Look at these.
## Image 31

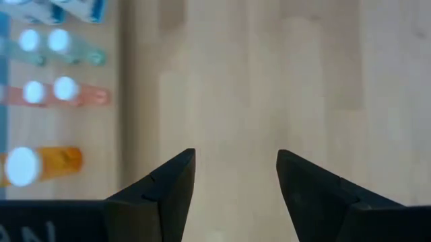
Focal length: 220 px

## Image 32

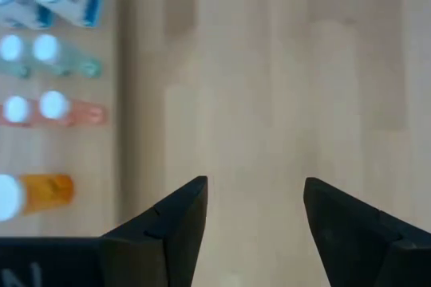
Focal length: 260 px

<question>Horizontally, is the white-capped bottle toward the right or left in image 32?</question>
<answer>Left</answer>
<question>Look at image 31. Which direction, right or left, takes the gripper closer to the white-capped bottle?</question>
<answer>Left</answer>
